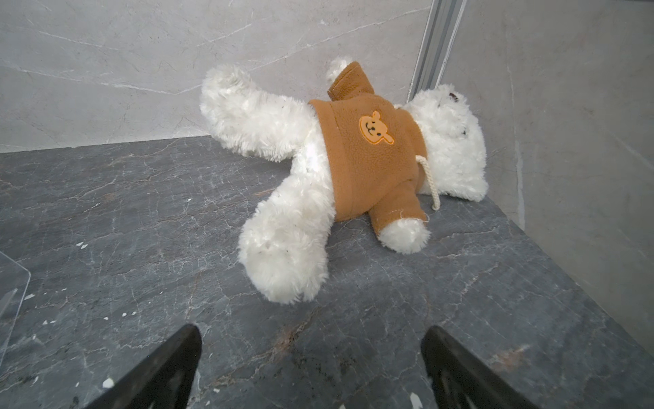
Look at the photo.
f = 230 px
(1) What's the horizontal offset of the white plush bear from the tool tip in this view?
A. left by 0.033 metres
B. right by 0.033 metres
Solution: B.
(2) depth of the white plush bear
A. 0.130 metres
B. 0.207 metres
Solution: B.
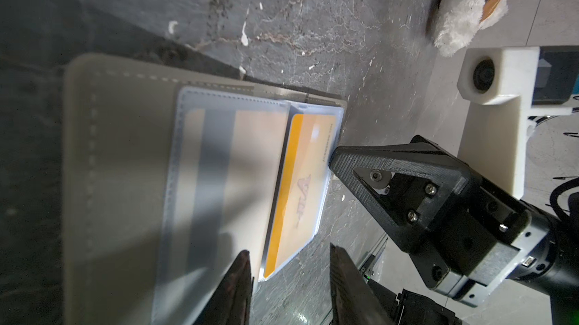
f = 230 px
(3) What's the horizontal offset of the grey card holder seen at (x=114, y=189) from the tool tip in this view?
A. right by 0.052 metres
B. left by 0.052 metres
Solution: B.
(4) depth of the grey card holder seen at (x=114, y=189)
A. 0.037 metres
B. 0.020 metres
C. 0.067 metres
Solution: C.
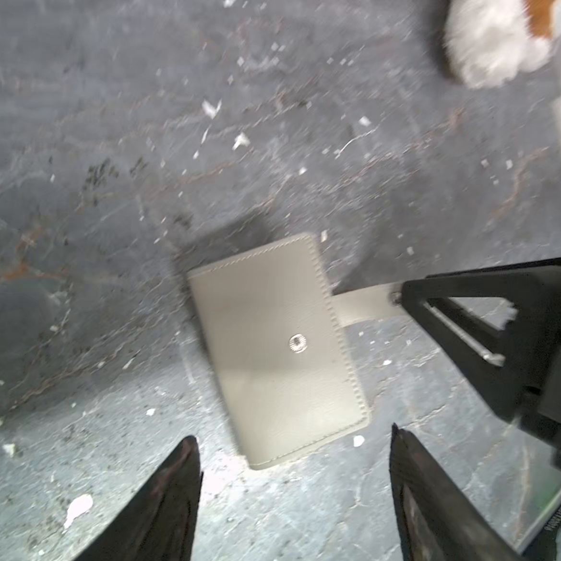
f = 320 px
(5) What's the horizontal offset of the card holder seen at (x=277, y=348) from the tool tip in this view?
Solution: Left by 0.011 metres
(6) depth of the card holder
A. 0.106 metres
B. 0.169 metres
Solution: B.
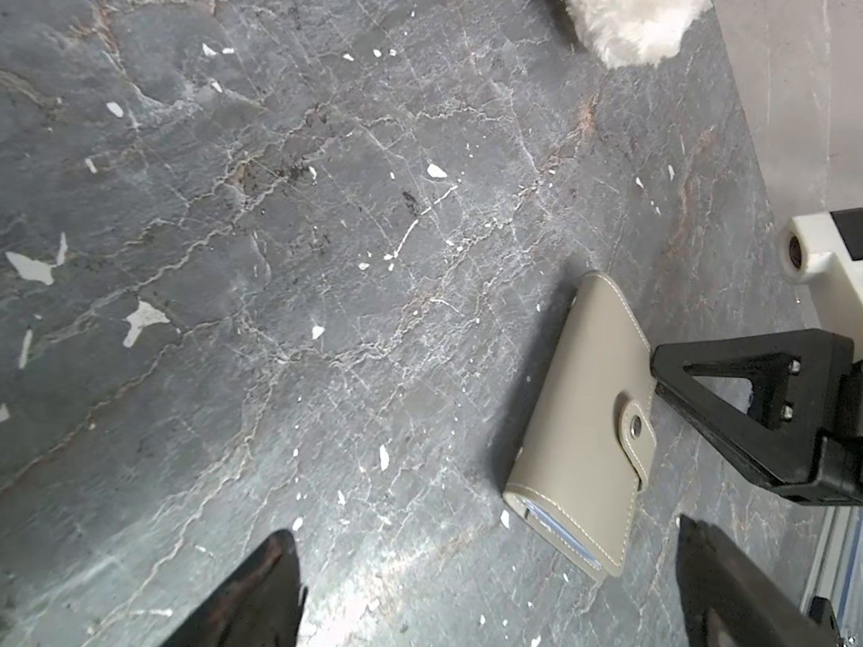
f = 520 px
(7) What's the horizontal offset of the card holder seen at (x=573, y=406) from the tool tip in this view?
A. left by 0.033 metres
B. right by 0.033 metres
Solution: B.
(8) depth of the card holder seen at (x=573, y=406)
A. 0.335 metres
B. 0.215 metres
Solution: B.
